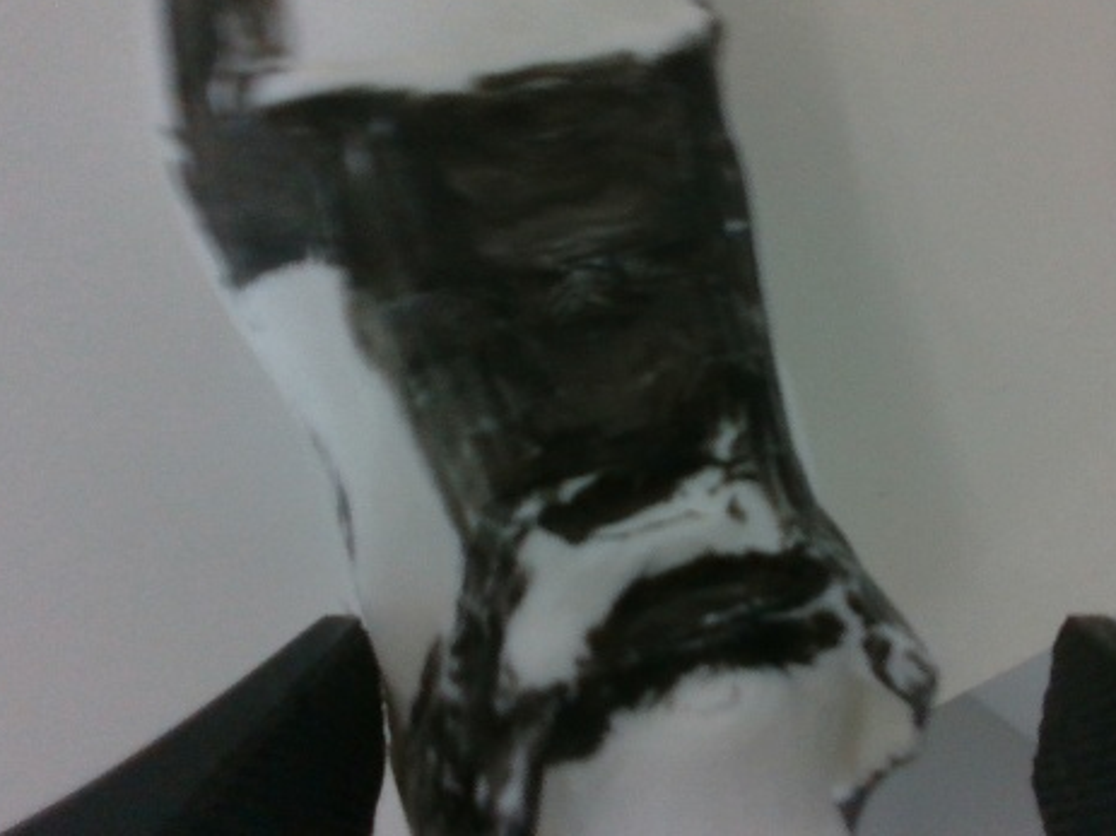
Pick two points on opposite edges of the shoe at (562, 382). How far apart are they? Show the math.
Physical span ≈ 4.2 cm
Edges: (327, 461), (764, 316)
Span in the image = √((764 - 327)² + (461 - 316)²) = 460 px
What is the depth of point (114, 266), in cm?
12.4
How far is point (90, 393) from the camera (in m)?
0.126
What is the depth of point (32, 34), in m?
0.114
